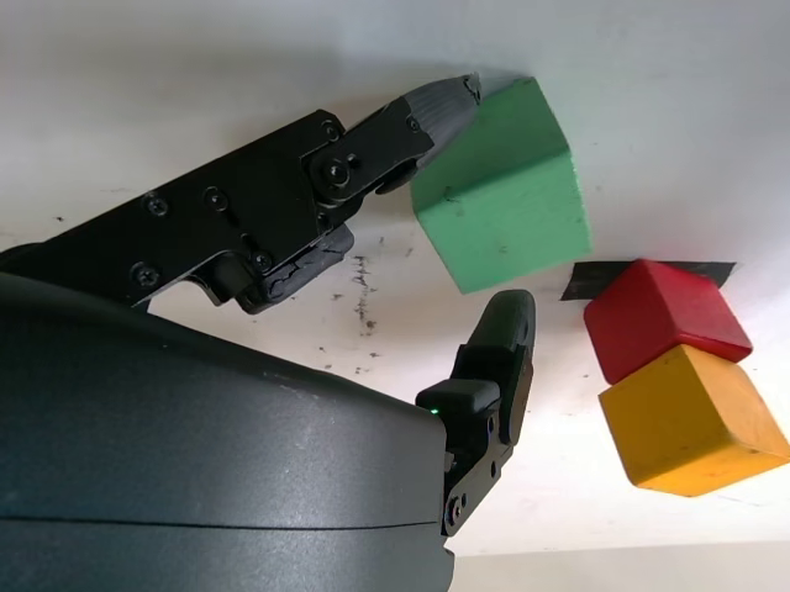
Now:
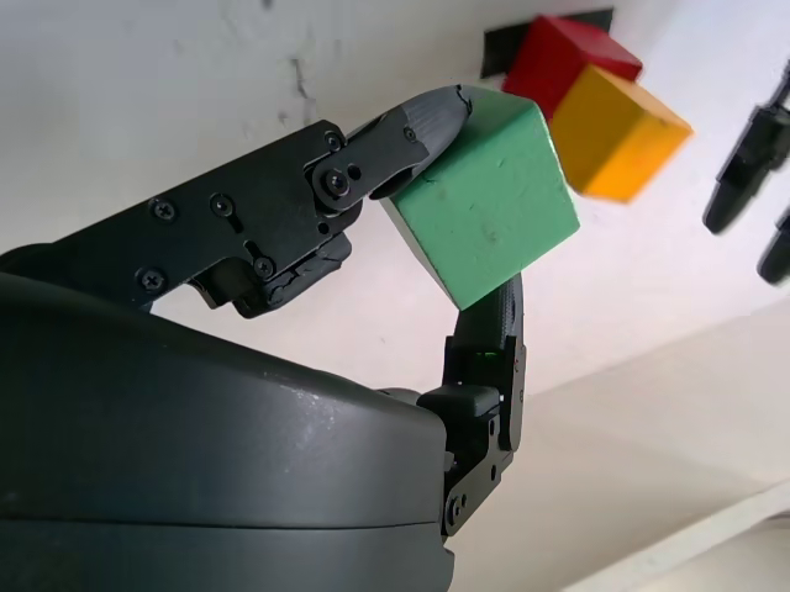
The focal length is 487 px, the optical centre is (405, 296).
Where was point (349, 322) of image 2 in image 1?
hidden
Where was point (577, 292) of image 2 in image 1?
[628, 479]
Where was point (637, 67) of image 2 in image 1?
[745, 348]
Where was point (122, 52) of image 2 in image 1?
hidden
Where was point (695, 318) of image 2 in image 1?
[769, 525]
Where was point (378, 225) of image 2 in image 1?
hidden
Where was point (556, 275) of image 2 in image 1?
[607, 462]
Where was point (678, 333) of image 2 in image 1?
[744, 533]
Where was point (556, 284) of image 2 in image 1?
[606, 468]
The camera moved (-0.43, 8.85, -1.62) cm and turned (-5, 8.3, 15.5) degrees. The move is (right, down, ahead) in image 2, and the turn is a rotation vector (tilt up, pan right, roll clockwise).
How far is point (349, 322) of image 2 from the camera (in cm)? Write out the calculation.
Match in image 1: hidden, so can't triangulate
Depth ≈ 43.4 cm
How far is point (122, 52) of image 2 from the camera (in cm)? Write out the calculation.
Match in image 1: hidden, so can't triangulate
Depth ≈ 20.4 cm
